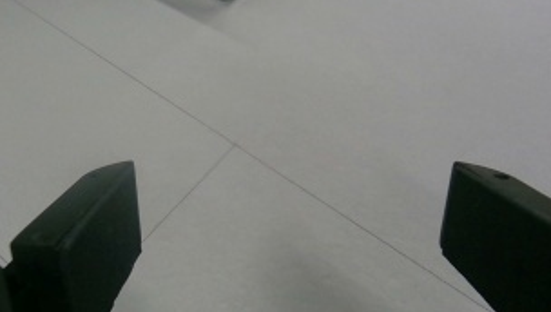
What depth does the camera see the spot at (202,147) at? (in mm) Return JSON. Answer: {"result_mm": 172}
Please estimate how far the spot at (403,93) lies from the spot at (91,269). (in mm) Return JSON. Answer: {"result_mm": 165}
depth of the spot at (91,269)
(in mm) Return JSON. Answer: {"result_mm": 70}
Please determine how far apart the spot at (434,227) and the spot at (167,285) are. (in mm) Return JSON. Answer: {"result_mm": 105}
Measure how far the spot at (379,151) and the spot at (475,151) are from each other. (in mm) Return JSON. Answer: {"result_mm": 43}
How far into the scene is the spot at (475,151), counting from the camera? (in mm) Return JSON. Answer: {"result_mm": 179}
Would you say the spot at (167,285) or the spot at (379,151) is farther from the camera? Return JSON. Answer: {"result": "spot at (379,151)"}
